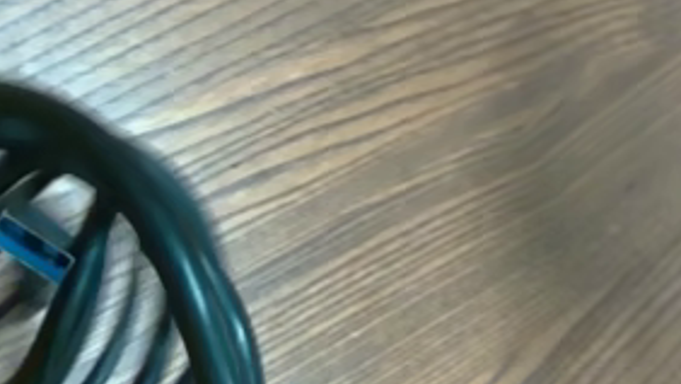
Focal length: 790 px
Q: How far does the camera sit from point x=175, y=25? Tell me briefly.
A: Point x=175, y=25 sits 31.1 cm from the camera.
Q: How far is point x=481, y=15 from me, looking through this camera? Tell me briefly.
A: Point x=481, y=15 sits 38.9 cm from the camera.
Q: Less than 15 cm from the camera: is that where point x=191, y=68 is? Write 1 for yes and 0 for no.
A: 0
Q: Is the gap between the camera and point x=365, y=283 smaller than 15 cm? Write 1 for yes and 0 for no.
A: 0
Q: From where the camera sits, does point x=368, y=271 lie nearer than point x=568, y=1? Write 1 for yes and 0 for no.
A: 1
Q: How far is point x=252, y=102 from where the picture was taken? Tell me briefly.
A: Along the camera's viewing axis, point x=252, y=102 is 32.3 cm out.
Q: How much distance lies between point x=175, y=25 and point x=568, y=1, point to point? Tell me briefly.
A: The Euclidean distance from point x=175, y=25 to point x=568, y=1 measures 21.4 cm.
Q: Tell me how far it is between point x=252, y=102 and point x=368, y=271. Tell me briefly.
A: Point x=252, y=102 and point x=368, y=271 are 8.7 cm apart.
